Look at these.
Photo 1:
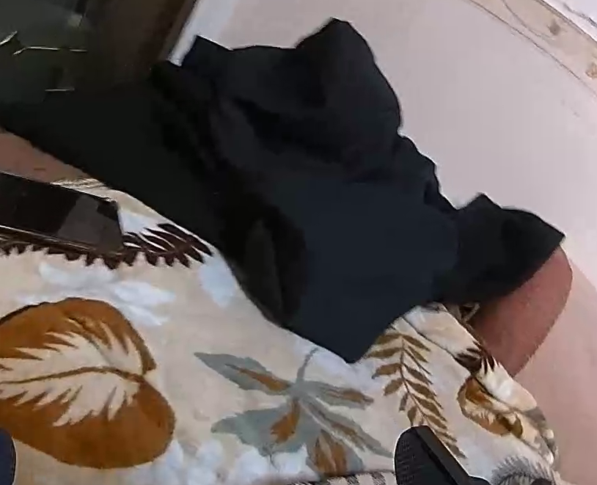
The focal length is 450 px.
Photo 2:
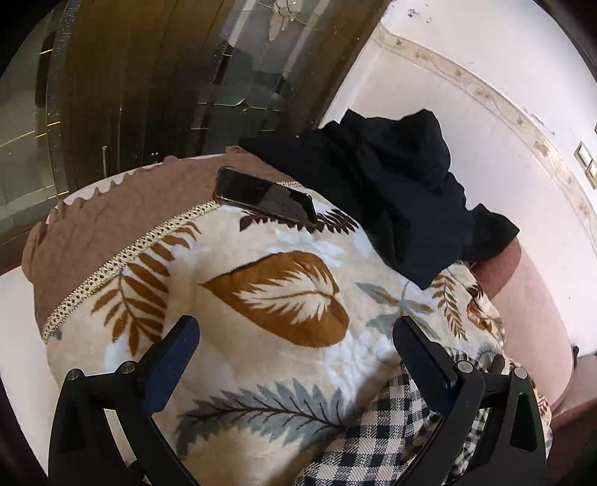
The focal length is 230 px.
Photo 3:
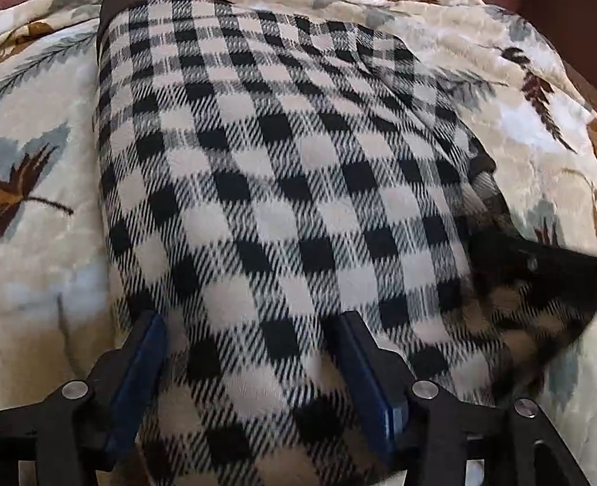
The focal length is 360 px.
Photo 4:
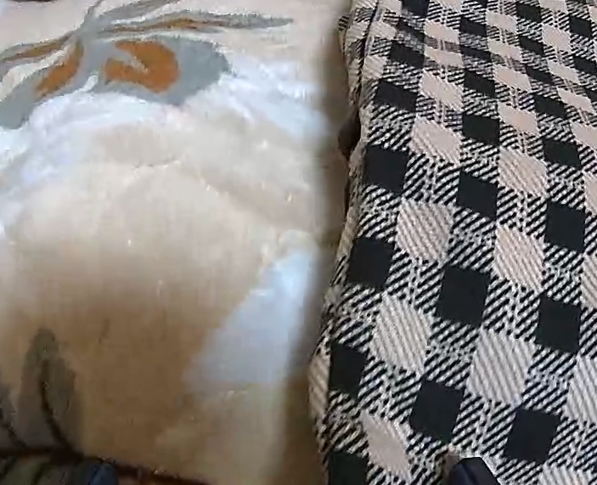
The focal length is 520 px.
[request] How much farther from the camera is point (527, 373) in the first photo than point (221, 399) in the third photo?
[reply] 50.2 cm
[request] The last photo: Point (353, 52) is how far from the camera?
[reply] roughly 18.3 cm
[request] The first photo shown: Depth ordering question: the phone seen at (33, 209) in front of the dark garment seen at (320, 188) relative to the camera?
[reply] yes
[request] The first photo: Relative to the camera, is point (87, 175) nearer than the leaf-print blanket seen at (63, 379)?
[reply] no
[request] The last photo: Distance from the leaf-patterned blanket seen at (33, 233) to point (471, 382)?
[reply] roughly 12.4 cm
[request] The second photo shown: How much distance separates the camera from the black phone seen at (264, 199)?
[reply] roughly 32.8 cm
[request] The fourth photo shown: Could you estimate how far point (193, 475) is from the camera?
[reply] roughly 11.3 cm
